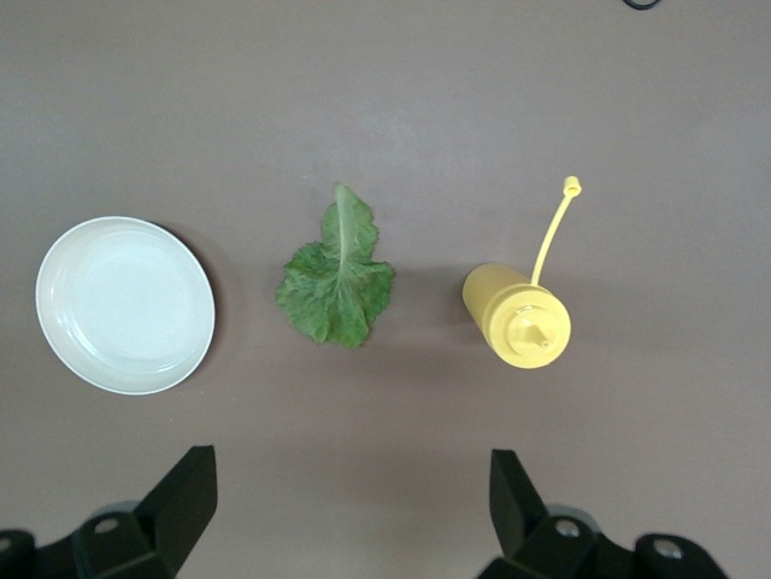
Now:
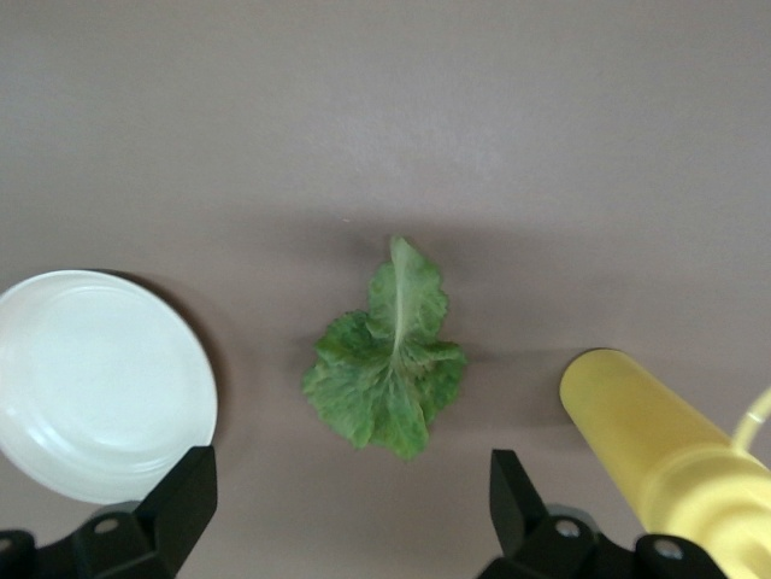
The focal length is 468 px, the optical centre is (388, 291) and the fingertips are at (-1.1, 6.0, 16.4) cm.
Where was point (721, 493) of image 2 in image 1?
[515, 303]
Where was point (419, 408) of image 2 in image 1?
[361, 309]
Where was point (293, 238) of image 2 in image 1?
[267, 190]
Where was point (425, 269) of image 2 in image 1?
[359, 206]
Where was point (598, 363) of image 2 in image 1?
[487, 273]
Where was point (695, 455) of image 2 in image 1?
[507, 289]
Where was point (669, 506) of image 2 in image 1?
[490, 317]
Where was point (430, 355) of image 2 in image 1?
[366, 268]
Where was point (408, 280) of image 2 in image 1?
[346, 213]
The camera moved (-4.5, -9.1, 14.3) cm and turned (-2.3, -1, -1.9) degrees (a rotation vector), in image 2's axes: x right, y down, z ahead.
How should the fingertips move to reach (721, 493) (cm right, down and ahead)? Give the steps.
Same point in image 1: (515, 303)
Lens distortion: small
Corrected for the turn = (515, 303) rotated by (2.3, 1, 1.9) degrees = (524, 289)
Disparity in y = 289 - 493 = -204 px
Pixels from centre = 289 - 291 = -2 px
Depth = (focal length * move down - pixels from centre * move ahead) / disparity = (468 * (-9.1) - (-2) * 14.3) / (-204) = (-4258.8 - (-28.6)) / (-204) = -4230.2 / (-204) = 20.7 cm
Right of the camera: about 14.9 cm
Down from the camera: about 9.1 cm
Offset = (right, down, depth) - fingertips = (14.9, 9.1, 20.7) - (-1.1, 6.0, 16.4) = (16.0, 3.1, 4.3) cm
Is that point where the fingertips would close? no
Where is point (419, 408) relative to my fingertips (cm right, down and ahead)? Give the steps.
Same point in image 1: (361, 309)
Lens distortion: small
Corrected for the turn = (361, 309) rotated by (2.3, 1, 1.9) degrees = (369, 289)
Disparity in y = 289 - 408 = -119 px
Pixels from centre = 289 - 291 = -2 px
Depth = (focal length * move down - pixels from centre * move ahead) / disparity = (468 * (-9.1) - (-2) * 14.3) / (-119) = (-4258.8 - (-28.6)) / (-119) = -4230.2 / (-119) = 35.5 cm
Right of the camera = (x - centre x) * depth / focal length = (419 - 388) * 35.5 / 468 = 2.4 cm
Down from the camera = (y - centre y) * depth / focal length = (408 - 291) * 35.5 / 468 = 8.9 cm
Offset = (right, down, depth) - fingertips = (2.4, 8.9, 35.5) - (-1.1, 6.0, 16.4) = (3.5, 2.9, 19.1) cm
Is that point where the fingertips would close? no
